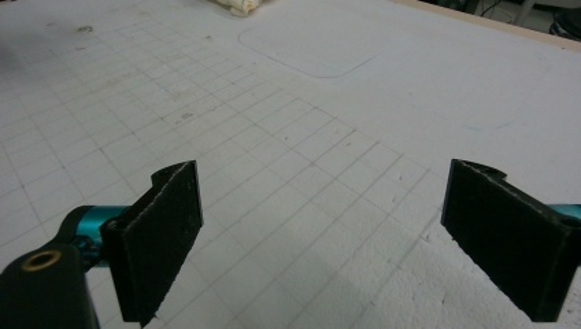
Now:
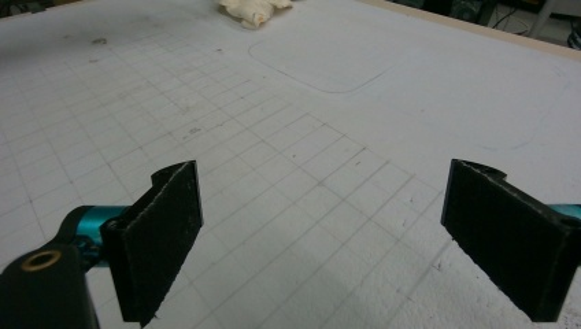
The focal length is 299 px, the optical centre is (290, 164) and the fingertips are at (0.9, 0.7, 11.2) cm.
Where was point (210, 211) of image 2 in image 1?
[205, 192]
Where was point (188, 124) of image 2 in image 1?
[180, 109]
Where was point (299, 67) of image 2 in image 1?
[289, 54]
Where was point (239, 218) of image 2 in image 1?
[233, 198]
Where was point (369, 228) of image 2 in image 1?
[360, 204]
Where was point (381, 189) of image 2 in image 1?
[371, 168]
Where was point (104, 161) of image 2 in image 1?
[97, 146]
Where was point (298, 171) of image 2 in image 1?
[290, 153]
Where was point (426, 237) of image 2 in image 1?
[415, 211]
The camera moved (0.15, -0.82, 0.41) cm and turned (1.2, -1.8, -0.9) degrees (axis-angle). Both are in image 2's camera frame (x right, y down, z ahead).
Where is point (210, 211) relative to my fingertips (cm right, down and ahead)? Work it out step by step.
Match in image 1: (205, 192)
Lens distortion: small
Without the rotation = (205, 192) rotated by (-1.2, 1.8, 0.9) degrees = (214, 197)
Shift in y = 197 − 211 = -14 px
Pixels from centre = 197 − 164 = 33 px
Depth = (focal length × move down − pixels from centre × move ahead) / shift = (299 × (-0.82) − 33 × 0.41) / (-14) = (-245.18 − 13.53) / (-14) = -258.71 / (-14) = 18.5 cm
Right of the camera = (x − centre x) × depth / focal length = (210 − 290) × 18.5 / 299 = -4.9 cm
Down from the camera = (y − centre y) × depth / focal length = (211 − 164) × 18.5 / 299 = 2.9 cm
From the fingertips = (right, down, depth) − fingertips = (-4.9, 2.9, 18.5) − (0.9, 0.7, 11.2) = (-5.8, 2.2, 7.3) cm
Would closing now pinch that exact spot? no
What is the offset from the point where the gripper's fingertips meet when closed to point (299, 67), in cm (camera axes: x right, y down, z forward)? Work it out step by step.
Match in image 1: (289, 54)
Lens distortion: small
Without the rotation = (289, 54) rotated by (-1.2, 1.8, 0.9) degrees = (300, 61)
Shift in y = 61 − 67 = -6 px, too small to triangulate
Depth by eye ≈ 30.3 cm
Right of the camera = (x − centre x) × depth / focal length = (299 − 290) × 30.3 / 299 = 0.9 cm
Down from the camera = (y − centre y) × depth / focal length = (67 − 164) × 30.3 / 299 = -9.8 cm
From the fingertips = (right, down, depth) − fingertips = (0.9, -9.8, 30.3) − (0.9, 0.7, 11.2) = (0.0, -10.5, 19.1) cm
Would closing now pinch that exact spot? no
